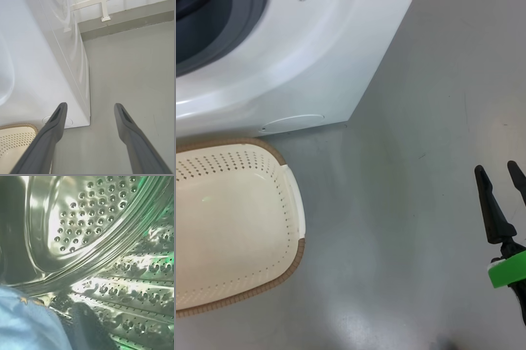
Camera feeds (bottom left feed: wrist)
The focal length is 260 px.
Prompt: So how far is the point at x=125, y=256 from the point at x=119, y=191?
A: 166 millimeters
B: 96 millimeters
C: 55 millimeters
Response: B

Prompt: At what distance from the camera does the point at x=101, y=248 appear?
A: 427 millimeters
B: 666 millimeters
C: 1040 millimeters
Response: A

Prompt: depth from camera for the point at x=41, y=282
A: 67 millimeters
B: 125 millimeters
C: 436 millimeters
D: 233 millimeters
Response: C

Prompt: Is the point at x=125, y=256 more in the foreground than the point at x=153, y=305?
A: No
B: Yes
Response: A

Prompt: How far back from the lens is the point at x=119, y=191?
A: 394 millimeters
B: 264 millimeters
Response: A

